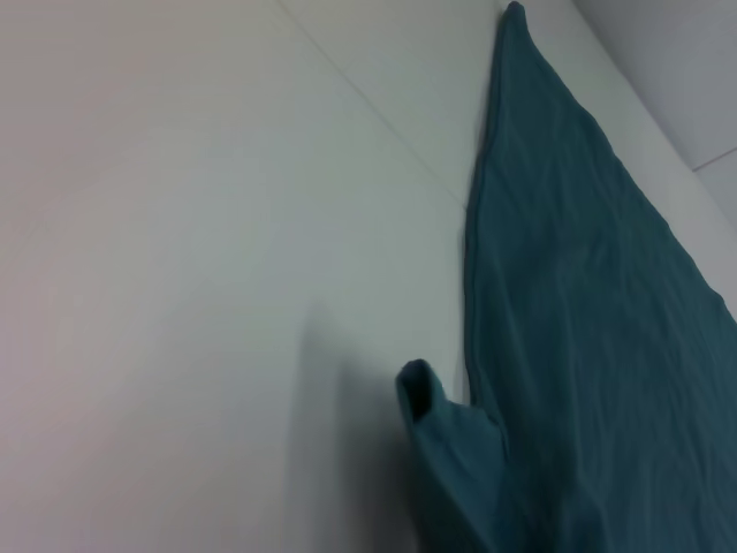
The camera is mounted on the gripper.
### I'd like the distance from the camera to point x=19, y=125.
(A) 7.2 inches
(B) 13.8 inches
A

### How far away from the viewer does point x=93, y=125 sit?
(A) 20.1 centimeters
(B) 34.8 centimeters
A

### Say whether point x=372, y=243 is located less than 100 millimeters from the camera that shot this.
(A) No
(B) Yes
A

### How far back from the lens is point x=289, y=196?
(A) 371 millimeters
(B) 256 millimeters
B

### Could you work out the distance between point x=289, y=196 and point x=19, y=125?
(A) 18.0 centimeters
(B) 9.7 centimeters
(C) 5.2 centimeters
B

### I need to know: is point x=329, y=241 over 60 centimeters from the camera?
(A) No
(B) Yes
A

